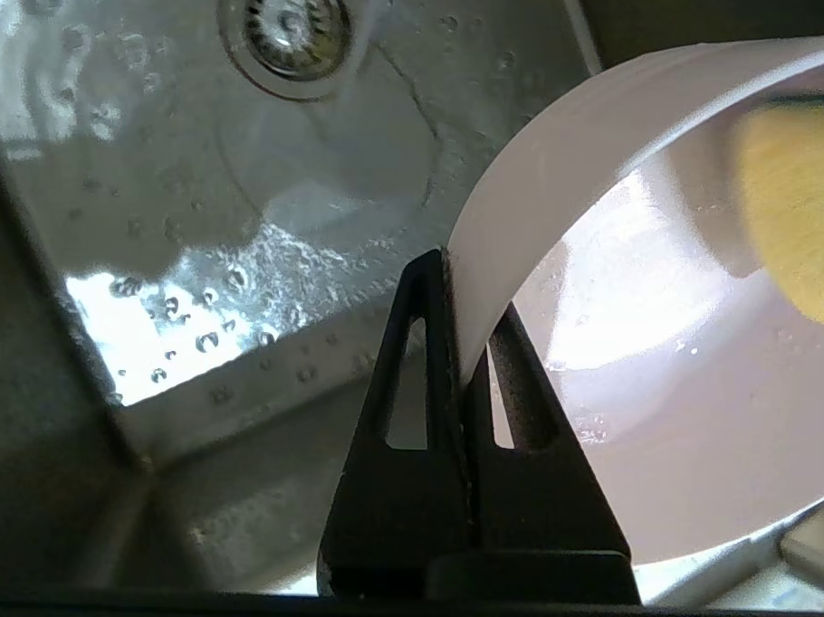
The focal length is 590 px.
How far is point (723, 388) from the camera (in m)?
0.18
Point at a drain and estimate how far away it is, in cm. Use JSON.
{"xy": [292, 7], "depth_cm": 45.7}
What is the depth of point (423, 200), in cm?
48.6
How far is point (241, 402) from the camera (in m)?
0.45
